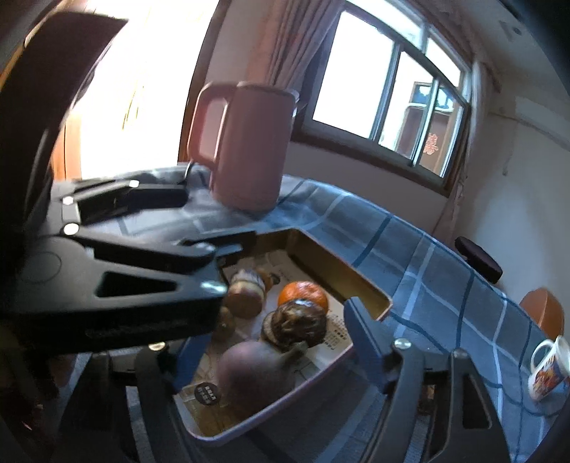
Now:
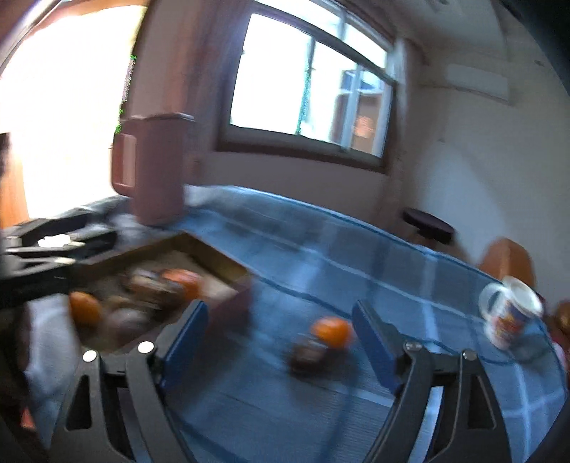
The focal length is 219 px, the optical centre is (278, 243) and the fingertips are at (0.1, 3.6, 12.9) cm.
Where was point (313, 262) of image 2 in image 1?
[413, 287]
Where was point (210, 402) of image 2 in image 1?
[334, 446]
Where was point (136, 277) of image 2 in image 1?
[241, 284]
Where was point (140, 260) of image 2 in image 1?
[238, 257]
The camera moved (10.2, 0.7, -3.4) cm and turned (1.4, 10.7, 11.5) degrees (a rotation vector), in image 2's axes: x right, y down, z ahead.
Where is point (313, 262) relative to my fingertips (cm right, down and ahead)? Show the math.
In image 1: (413, 287)
Lens distortion: too large to triangulate
Estimated depth ≈ 34.4 cm
Right of the camera = (x − centre x) × depth ÷ focal length = (313 − 278) × 34.4 ÷ 219 = 5.5 cm
Down from the camera = (y − centre y) × depth ÷ focal length = (262 − 243) × 34.4 ÷ 219 = 3.0 cm
From the fingertips = (right, down, depth) − fingertips = (5.5, 3.0, 34.4) − (0.1, 3.6, 12.9) = (5.4, -0.6, 21.5) cm
Between the fingers? no
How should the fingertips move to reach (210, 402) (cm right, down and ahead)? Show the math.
In image 1: (334, 446)
Lens distortion: too large to triangulate
Estimated depth ≈ 13.5 cm
Right of the camera ≈ -5.5 cm
Down from the camera ≈ 12.7 cm
From the fingertips = (right, down, depth) − fingertips = (-5.5, 12.7, 13.5) − (0.1, 3.6, 12.9) = (-5.6, 9.1, 0.6) cm
Between the fingers? no
